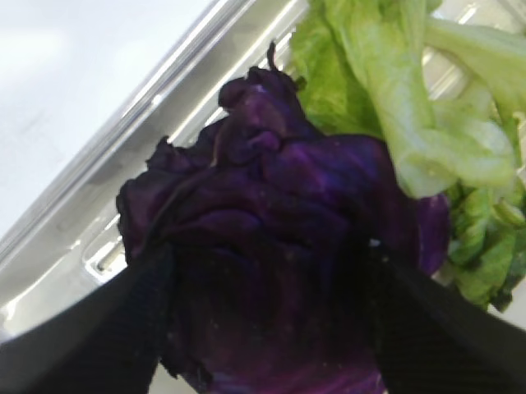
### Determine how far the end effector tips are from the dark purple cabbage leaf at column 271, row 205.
about 0.024 meters

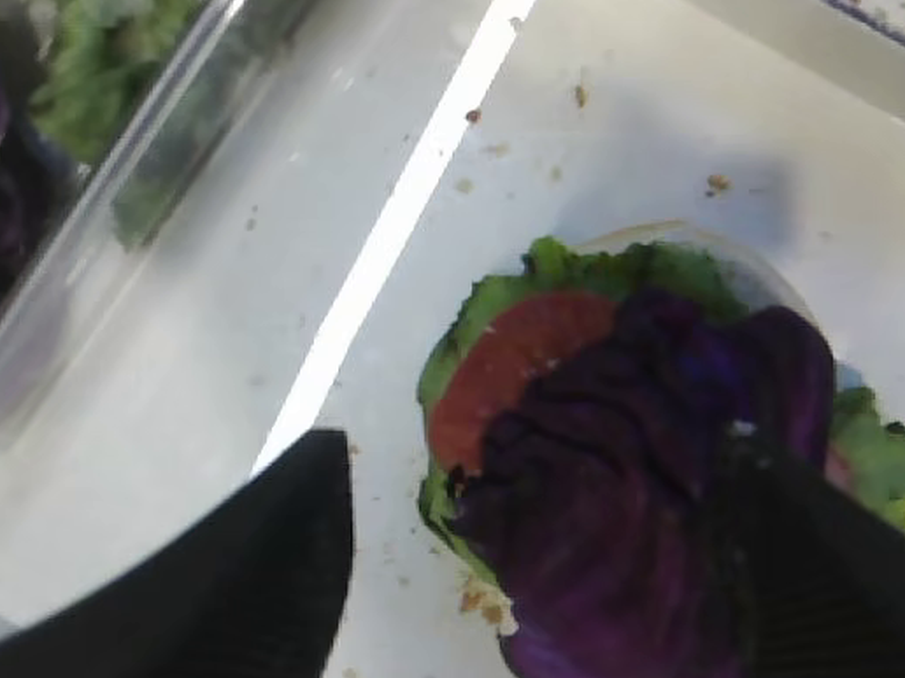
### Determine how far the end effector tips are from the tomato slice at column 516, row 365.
about 0.071 meters

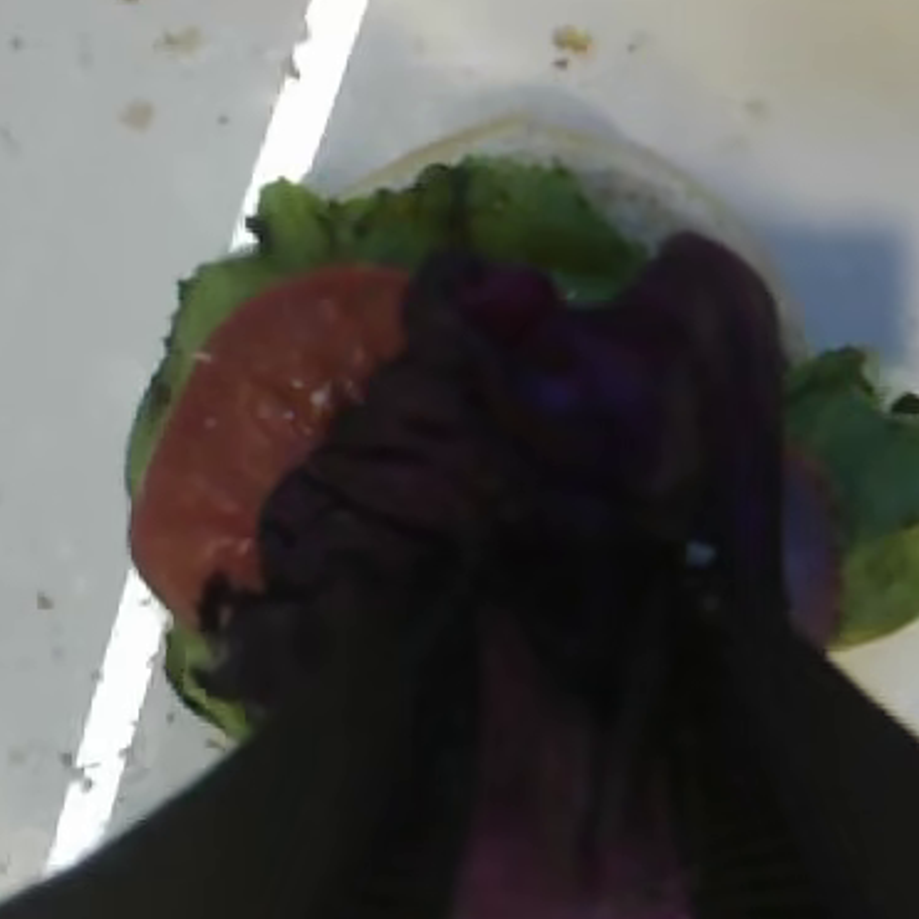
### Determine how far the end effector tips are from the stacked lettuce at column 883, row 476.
about 0.047 meters

